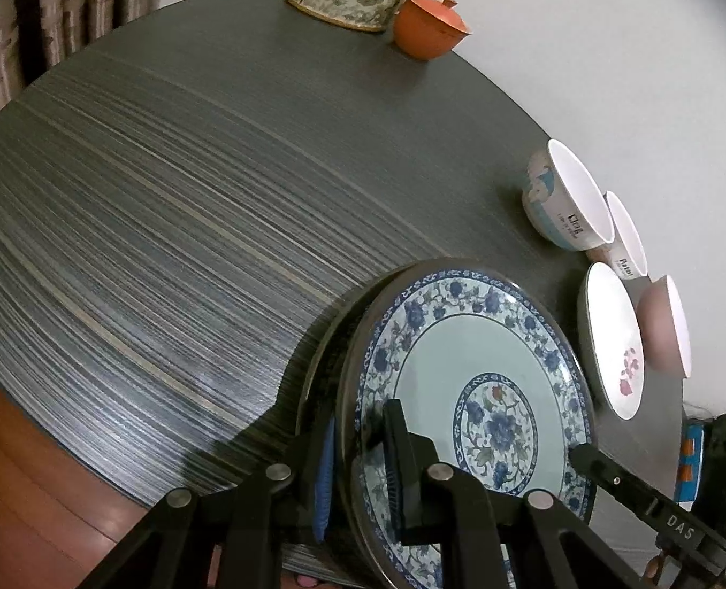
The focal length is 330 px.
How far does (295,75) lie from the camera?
217 millimetres

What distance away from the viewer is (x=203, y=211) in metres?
0.15

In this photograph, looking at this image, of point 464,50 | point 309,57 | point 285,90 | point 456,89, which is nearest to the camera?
point 285,90

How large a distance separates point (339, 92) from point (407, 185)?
0.329 ft

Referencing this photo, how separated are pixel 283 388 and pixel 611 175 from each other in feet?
1.91

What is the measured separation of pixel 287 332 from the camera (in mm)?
153

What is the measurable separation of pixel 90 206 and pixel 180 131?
0.229ft

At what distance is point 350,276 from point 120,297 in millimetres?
119

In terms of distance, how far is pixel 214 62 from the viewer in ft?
0.62

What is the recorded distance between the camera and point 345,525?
9.0 cm

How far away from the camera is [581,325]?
0.24 metres

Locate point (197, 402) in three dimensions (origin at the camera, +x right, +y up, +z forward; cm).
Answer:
(-7.2, -4.5, 12.5)

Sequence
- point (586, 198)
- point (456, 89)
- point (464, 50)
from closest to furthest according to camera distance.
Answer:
point (586, 198)
point (456, 89)
point (464, 50)

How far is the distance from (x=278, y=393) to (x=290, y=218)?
92mm

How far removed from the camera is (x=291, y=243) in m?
0.17

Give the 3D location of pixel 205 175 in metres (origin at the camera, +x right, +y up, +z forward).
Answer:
(-0.086, 0.067, 0.160)

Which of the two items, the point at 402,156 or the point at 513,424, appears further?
the point at 402,156

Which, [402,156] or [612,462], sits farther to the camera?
[402,156]

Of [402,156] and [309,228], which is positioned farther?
[402,156]

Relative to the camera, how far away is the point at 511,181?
29.8 centimetres

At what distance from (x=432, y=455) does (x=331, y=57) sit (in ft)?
1.03

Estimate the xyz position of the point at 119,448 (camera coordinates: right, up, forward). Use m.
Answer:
(-0.105, -0.063, 0.101)

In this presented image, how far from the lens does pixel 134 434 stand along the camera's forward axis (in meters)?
0.11
